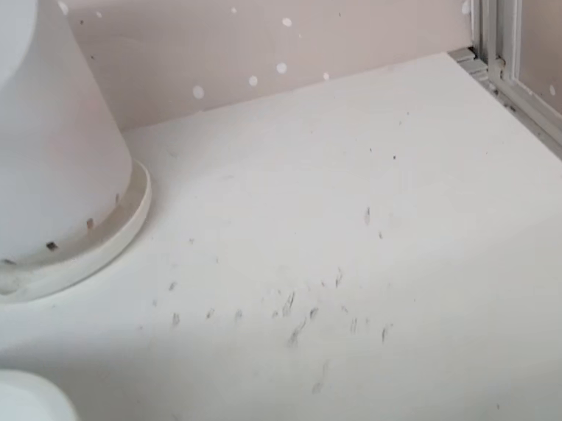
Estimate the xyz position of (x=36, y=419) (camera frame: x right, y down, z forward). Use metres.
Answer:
(-0.074, 0.062, 0.190)

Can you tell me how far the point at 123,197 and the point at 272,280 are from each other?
0.380 feet

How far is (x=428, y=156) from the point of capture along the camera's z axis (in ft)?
1.139

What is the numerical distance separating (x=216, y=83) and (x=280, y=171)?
0.184 m

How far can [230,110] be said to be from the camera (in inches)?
17.99

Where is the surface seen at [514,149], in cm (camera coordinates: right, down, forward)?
(17.0, -4.2, 33.2)

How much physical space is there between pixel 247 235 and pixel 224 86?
0.236 metres

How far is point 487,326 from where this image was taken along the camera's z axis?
0.232 meters

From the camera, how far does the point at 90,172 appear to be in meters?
0.320

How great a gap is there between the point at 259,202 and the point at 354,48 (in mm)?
243

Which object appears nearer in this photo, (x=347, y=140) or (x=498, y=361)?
(x=498, y=361)

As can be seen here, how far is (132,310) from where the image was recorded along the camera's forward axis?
301 mm

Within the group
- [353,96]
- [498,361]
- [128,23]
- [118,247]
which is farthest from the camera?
[128,23]

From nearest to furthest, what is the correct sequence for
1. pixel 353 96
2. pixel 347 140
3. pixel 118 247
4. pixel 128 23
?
1. pixel 118 247
2. pixel 347 140
3. pixel 353 96
4. pixel 128 23

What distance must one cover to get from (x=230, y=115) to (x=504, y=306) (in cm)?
29.0

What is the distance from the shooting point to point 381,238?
0.297 metres

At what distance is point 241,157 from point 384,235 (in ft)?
0.472

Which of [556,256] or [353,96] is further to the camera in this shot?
[353,96]

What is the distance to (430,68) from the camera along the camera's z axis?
0.450 m

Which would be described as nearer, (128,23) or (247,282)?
(247,282)

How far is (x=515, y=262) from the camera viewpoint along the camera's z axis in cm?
25.6

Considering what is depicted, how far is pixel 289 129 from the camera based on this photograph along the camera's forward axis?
1.361 feet

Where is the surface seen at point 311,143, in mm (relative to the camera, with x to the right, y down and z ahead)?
(26, -49, 392)
